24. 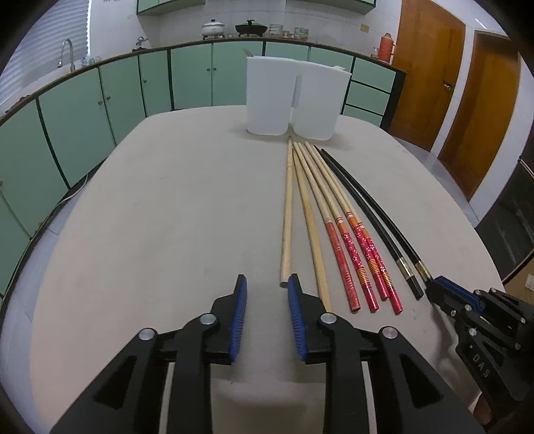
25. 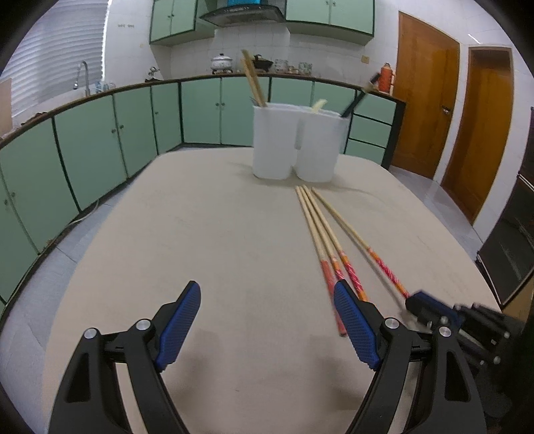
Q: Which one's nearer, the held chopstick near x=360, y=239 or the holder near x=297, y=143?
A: The held chopstick.
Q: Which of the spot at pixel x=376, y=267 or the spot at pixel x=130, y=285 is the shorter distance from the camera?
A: The spot at pixel x=130, y=285.
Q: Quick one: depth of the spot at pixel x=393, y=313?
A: Around 155 mm.
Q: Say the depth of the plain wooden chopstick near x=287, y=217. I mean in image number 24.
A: Around 179 mm.
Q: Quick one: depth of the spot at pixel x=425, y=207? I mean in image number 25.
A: Around 320 mm.
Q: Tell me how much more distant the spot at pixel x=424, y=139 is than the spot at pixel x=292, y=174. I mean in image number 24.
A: Around 1570 mm.
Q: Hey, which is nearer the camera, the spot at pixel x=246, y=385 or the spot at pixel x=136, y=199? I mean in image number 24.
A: The spot at pixel x=246, y=385.
